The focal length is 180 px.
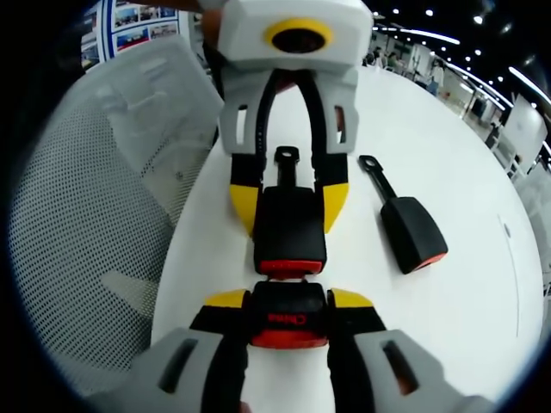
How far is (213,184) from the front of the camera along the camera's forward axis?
19.0 cm

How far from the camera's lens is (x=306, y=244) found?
12.3 centimetres

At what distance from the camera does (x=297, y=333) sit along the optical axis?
3.45 inches

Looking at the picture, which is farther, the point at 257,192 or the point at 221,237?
the point at 221,237

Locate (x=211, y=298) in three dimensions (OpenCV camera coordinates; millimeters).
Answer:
(-38, 48, 87)

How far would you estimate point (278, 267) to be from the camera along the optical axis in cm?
11.7

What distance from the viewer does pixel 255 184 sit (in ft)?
0.414

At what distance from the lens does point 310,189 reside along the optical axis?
0.158 meters

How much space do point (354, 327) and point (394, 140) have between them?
0.317m

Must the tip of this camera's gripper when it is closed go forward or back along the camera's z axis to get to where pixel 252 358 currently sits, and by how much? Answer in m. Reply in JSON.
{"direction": "back", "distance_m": 0.026}

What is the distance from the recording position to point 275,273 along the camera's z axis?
0.399 ft

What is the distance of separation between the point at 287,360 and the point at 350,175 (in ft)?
0.652

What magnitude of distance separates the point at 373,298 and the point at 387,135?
283mm

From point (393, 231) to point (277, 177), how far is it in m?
0.126

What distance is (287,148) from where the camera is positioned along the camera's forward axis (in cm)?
21.3

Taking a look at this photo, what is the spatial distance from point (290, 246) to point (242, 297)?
47mm

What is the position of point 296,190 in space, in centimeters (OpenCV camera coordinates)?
(1.3, -1.8, 15.3)

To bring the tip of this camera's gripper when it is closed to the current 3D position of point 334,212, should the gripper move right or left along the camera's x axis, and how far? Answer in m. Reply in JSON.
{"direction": "right", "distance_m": 0.038}

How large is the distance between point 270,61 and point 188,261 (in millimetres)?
163

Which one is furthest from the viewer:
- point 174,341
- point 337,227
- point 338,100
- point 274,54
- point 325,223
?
point 337,227

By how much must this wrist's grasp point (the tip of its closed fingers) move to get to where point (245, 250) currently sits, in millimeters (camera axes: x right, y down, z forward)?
(-34, -29, 24)

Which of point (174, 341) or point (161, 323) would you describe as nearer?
point (174, 341)

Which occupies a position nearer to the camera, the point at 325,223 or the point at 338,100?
the point at 338,100

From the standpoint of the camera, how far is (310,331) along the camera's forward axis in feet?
0.290

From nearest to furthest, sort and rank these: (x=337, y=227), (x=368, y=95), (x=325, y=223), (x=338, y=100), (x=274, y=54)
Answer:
(x=274, y=54)
(x=338, y=100)
(x=325, y=223)
(x=337, y=227)
(x=368, y=95)

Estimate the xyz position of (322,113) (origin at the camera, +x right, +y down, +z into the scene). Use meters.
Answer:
(0.028, -0.067, 0.109)

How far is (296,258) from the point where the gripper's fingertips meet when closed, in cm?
3.3
